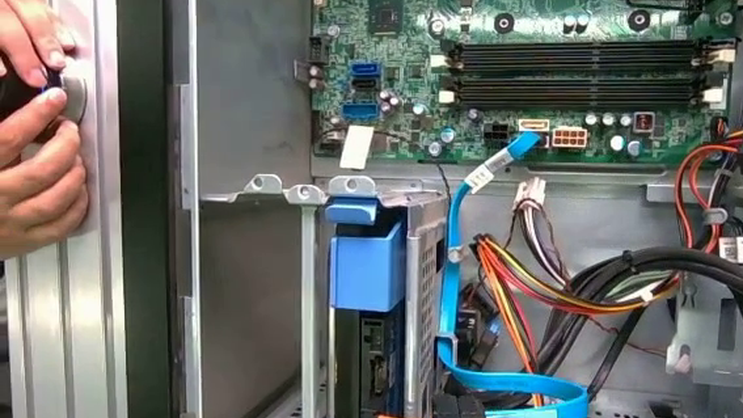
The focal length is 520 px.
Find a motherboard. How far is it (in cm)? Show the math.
Pixel: (478, 21)
Endpoints: (312, 33), (737, 33)
Span in the image = 737 - 312 = 425 px
Real span ≈ 24.5 cm
Distance = focal length · real span / span in the image = 520 · 24.5 / 425 = 30.0 cm
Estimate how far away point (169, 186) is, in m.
0.183
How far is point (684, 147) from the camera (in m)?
0.289
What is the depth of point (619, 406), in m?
0.318
